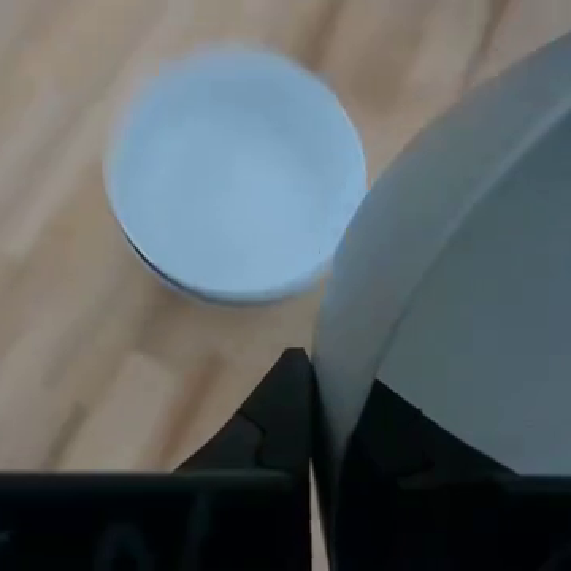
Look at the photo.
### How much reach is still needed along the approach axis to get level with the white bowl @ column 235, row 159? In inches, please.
9.5 in

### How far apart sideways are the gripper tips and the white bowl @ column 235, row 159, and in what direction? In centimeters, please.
3.6 cm to the left

